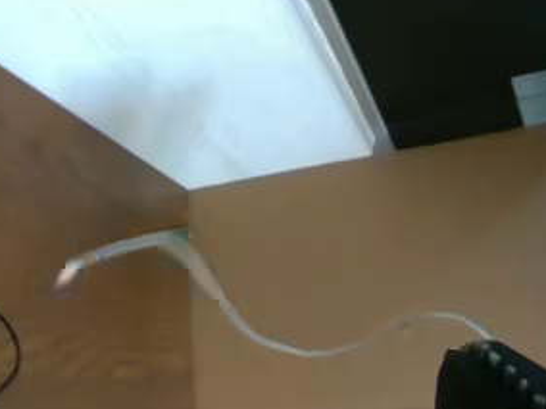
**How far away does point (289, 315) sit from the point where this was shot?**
108.3 centimeters

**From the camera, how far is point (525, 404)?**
8.5 centimeters

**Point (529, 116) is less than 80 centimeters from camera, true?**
No

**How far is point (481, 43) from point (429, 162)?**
23.0 centimeters

